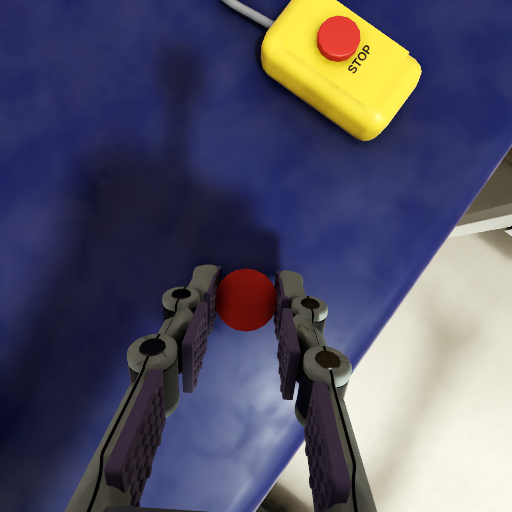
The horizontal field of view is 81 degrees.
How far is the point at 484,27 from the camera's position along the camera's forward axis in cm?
20.0

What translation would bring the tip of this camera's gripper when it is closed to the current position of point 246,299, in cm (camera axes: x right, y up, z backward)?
(0.0, 0.3, 0.0)

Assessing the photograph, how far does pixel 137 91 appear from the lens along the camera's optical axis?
19.5 cm

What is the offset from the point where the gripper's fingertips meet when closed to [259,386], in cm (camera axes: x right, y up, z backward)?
(0.7, -5.8, -4.8)

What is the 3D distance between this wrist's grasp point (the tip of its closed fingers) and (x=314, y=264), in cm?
7.0

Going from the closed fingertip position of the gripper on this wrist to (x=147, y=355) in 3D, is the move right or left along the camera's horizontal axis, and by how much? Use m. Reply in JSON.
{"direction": "left", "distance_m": 0.027}

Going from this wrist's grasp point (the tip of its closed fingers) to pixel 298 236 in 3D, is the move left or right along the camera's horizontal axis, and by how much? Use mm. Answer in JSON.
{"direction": "right", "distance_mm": 32}

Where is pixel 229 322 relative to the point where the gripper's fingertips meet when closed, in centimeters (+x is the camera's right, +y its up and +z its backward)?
(-0.8, -0.7, 0.1)

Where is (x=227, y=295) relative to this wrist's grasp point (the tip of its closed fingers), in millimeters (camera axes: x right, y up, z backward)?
(-9, 5, 0)

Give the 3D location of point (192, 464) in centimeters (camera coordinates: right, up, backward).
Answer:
(-3.9, -12.8, -18.3)

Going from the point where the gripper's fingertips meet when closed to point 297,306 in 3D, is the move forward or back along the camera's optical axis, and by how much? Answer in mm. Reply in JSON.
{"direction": "back", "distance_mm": 19}

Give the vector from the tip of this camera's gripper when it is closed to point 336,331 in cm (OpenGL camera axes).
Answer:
(5.6, -2.4, -5.0)

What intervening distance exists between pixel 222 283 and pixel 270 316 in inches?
1.06

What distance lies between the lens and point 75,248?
189mm

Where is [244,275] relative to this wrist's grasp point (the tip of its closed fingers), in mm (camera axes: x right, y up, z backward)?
(-1, 14, -1)

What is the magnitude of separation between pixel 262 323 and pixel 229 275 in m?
0.027

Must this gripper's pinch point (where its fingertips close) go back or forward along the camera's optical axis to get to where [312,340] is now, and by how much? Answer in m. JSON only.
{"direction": "back", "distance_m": 0.035}

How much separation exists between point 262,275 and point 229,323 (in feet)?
0.088

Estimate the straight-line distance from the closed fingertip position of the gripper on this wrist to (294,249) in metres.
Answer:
0.066

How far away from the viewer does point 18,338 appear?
18.6 centimetres
